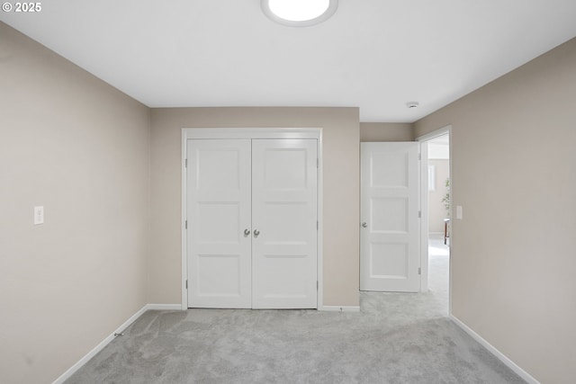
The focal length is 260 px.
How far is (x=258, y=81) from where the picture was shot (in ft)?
7.57

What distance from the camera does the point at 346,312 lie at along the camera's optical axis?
299 cm

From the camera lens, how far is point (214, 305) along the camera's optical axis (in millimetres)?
3078

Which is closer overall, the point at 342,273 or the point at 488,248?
the point at 488,248

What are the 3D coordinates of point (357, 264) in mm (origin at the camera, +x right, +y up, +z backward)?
(790, -826, -2986)

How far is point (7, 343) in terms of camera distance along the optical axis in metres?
1.53

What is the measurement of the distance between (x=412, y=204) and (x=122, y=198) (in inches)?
135

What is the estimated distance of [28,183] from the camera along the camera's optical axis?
1662 mm

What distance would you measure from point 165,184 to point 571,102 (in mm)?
3539

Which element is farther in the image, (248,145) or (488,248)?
(248,145)

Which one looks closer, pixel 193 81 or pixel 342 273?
pixel 193 81

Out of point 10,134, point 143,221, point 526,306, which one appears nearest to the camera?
point 10,134

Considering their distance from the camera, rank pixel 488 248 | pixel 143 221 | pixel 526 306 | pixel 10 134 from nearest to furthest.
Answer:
pixel 10 134 < pixel 526 306 < pixel 488 248 < pixel 143 221

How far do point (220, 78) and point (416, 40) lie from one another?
1501 mm

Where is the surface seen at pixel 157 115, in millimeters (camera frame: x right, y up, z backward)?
(-1509, 887, -3059)

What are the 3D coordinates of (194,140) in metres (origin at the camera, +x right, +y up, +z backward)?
(-1.08, 0.59, -3.05)

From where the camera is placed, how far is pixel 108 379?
196 centimetres

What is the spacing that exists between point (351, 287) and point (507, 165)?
189cm

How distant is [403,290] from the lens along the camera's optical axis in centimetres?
357

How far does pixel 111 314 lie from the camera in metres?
2.46

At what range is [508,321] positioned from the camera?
2104 millimetres

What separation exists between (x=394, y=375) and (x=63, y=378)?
8.02ft

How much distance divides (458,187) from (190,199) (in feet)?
9.62
